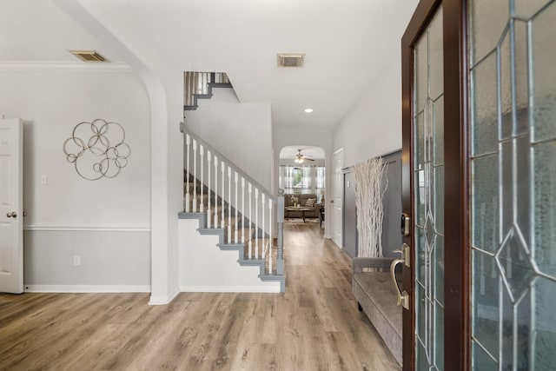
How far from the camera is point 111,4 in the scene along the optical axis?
81.0 inches

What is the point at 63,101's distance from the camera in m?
3.23

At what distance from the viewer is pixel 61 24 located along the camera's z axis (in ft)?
8.00

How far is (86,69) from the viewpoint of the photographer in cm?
321

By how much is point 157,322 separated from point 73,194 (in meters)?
1.90

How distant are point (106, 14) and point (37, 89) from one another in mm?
1941

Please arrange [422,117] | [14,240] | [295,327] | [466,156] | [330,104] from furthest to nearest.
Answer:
[330,104], [14,240], [295,327], [422,117], [466,156]

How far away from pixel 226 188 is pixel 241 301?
1.90 m

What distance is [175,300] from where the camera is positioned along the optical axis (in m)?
3.02

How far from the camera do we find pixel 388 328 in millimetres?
1884

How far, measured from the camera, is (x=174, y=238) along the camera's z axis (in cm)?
313

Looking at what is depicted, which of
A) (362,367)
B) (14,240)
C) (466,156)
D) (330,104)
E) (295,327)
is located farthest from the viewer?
(330,104)

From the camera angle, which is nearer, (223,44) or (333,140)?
(223,44)

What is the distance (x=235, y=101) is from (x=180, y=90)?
1.56 metres

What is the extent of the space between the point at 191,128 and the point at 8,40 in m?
2.42

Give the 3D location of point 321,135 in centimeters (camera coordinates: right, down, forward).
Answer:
(104, -120, 664)

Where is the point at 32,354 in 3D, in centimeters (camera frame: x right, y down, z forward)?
(-182, 126, 203)

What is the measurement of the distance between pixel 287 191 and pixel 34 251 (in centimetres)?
990

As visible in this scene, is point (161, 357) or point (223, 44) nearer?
point (161, 357)

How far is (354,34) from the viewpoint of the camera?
2.47m

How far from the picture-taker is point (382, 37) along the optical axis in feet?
8.29

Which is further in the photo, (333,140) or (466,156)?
(333,140)

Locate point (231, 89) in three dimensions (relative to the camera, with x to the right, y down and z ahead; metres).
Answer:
(-0.81, -1.68, 4.76)
